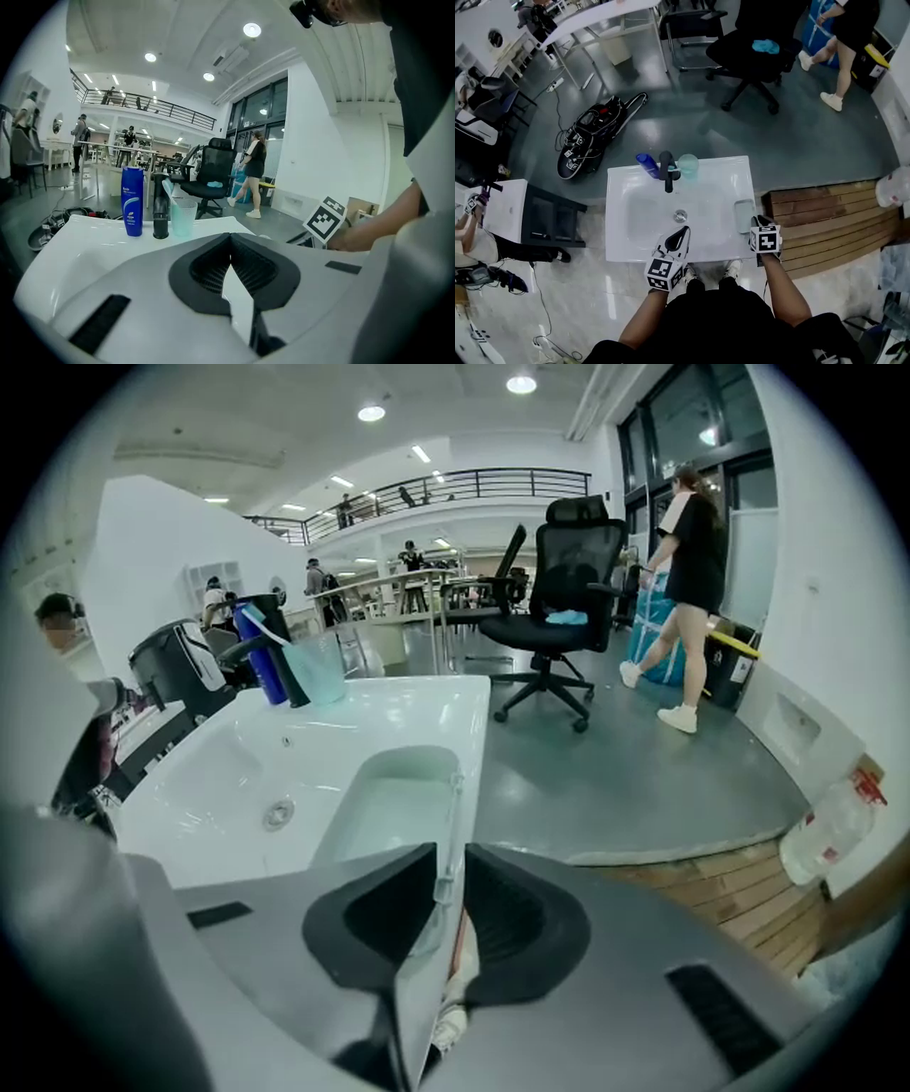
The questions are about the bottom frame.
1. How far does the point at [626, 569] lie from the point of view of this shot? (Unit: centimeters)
Approximately 254.1 cm
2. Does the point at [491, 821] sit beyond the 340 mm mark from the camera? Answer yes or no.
Yes
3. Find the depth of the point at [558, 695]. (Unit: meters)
Approximately 1.010 m
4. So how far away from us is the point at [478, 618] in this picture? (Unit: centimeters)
Approximately 119.4 cm
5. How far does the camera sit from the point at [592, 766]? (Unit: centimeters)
Approximately 78.3 cm
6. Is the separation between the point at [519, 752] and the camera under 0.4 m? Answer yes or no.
No
